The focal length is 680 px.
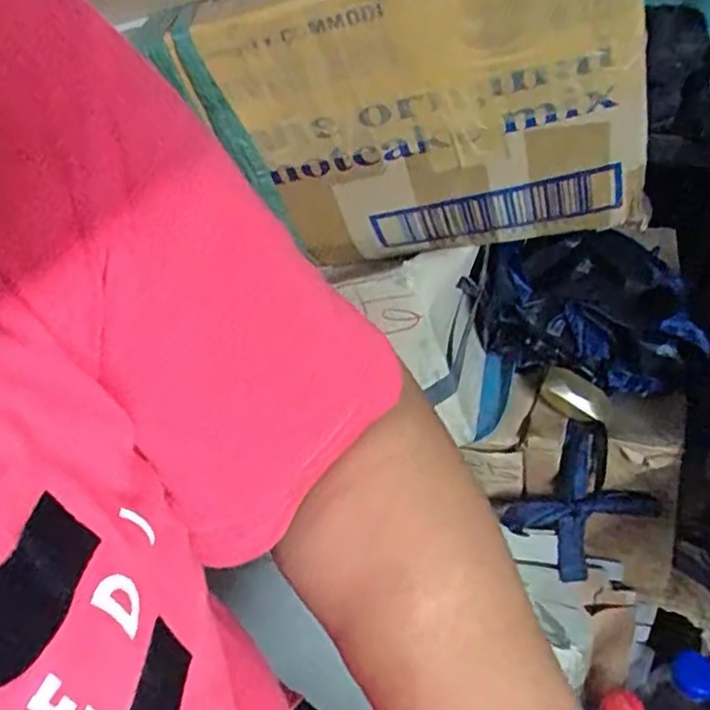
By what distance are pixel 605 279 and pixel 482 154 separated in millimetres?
146

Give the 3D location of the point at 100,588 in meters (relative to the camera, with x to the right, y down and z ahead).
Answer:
(-0.056, 0.051, 0.154)

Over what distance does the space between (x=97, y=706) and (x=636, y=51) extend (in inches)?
14.10

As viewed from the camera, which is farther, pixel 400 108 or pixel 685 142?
pixel 685 142

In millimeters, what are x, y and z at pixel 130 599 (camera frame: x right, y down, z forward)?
(-50, 55, 157)

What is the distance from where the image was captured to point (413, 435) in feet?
0.93

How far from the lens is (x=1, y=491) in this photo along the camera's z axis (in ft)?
0.47

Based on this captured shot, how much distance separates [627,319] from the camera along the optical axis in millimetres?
499

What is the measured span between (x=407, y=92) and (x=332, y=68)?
0.04 metres

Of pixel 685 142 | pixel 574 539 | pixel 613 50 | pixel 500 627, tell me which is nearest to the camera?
pixel 500 627

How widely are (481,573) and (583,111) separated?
0.854 feet

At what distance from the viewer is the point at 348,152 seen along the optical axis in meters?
0.41

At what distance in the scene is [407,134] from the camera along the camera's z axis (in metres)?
0.39

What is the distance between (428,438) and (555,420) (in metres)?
0.27

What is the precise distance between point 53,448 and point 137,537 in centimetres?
3.1

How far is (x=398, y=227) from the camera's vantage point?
0.46 metres

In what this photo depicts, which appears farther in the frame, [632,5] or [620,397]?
[620,397]

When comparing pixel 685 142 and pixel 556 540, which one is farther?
pixel 685 142

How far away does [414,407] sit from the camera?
0.29 metres

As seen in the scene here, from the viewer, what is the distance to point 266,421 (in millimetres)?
234

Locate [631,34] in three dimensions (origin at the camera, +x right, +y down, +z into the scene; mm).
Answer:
(137, -159, 327)

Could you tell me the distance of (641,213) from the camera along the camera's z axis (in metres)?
0.44

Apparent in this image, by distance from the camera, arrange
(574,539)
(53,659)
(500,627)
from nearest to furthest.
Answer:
(53,659) → (500,627) → (574,539)
